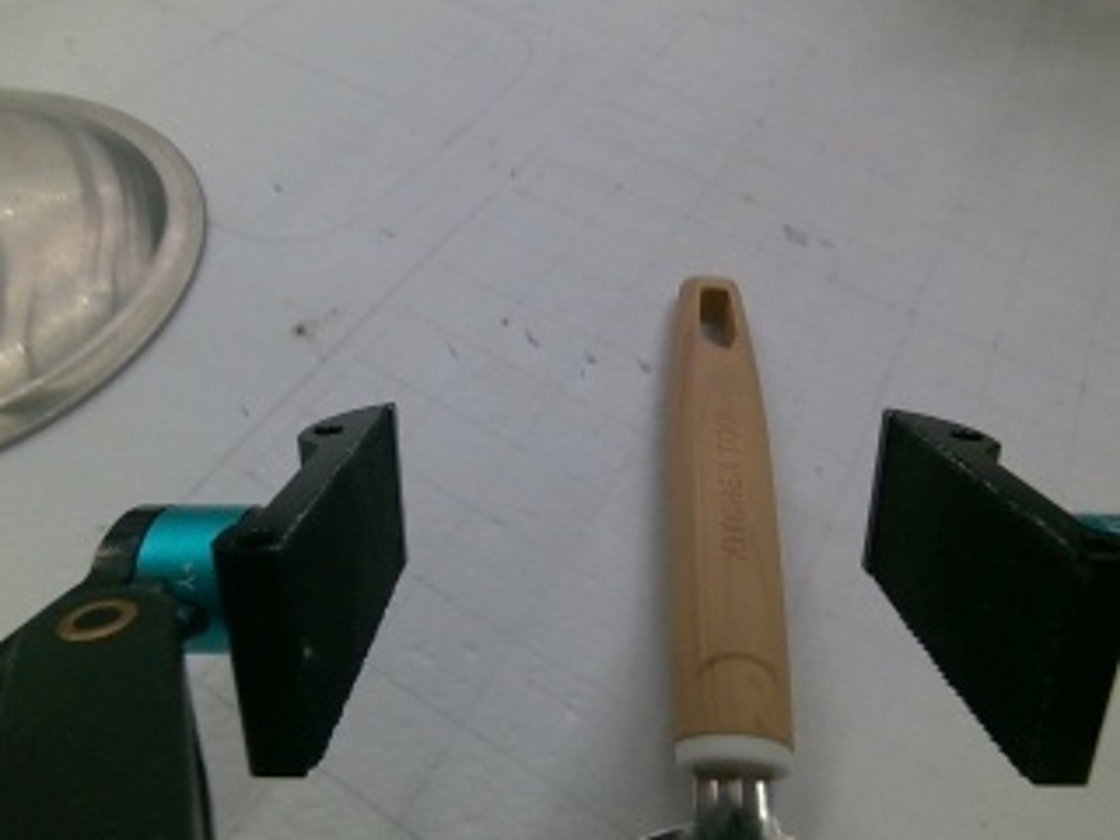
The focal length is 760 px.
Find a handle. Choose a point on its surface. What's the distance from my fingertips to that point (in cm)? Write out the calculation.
Where the fingertips would meet: at (628, 470), depth: about 11.4 cm
Handle: at (729, 663), depth: about 13.3 cm
Ahead = object depth - fingertip depth = 13.3 - 11.4 = 1.9 cm
Right of the fingertips: about 2.0 cm
Down from the fingertips: about 3.5 cm
Distance = sqrt(ahead^2 + right^2 + down^2) = sqrt(1.9^2 + 2.0^2 + 3.5^2) = 4.5 cm
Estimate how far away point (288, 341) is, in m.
0.191
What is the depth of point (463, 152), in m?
0.241
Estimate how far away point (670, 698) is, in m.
0.148
